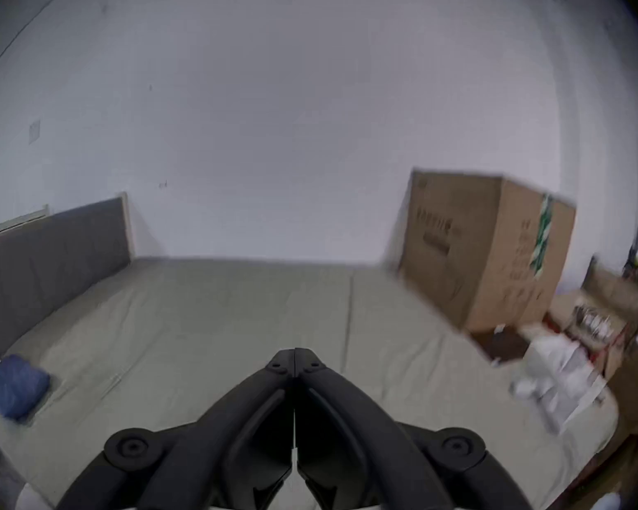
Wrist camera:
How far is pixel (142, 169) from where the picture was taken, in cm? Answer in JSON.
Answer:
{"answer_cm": 93.1}
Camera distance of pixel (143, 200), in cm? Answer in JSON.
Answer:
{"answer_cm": 98.7}
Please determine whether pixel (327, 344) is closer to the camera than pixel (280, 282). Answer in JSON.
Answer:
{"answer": true}
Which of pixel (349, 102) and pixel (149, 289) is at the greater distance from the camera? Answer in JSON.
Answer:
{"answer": "pixel (349, 102)"}
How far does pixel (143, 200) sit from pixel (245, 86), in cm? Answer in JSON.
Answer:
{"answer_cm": 78.7}
